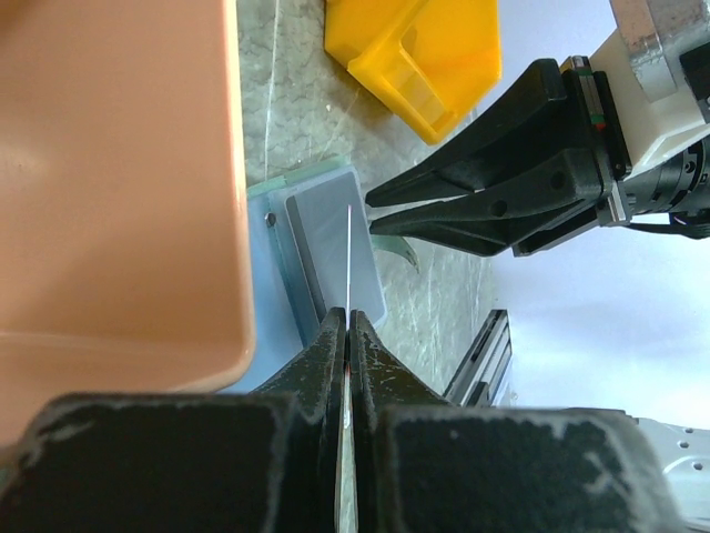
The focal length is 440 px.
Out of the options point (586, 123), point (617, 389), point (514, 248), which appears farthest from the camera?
point (617, 389)

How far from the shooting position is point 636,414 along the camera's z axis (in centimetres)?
63.0

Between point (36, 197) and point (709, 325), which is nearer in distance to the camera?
point (36, 197)

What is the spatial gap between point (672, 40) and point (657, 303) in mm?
555

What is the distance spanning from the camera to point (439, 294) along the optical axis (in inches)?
16.02

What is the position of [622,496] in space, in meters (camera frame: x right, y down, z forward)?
(0.019, 0.016, 0.031)

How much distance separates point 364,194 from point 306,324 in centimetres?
11.3

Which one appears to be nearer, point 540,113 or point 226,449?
point 226,449

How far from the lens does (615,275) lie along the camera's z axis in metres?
0.59

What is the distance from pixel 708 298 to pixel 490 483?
2.235 feet

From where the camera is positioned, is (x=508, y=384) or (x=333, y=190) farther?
(x=508, y=384)

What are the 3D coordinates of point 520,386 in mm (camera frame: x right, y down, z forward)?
(272, 191, 704)

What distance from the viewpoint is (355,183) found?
233mm

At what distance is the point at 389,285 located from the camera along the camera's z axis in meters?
0.31

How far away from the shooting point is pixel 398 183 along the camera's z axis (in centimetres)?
25.2

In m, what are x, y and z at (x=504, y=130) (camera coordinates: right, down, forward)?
(0.072, -0.067, 0.209)

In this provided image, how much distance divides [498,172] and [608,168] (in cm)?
6.7

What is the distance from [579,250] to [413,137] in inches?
14.48

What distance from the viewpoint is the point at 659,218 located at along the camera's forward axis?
9.63 inches

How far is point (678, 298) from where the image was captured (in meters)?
0.56

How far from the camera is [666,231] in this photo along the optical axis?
24.2 cm

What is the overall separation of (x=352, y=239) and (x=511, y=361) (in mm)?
546

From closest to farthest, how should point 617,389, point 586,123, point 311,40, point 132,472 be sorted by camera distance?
point 132,472 → point 586,123 → point 311,40 → point 617,389
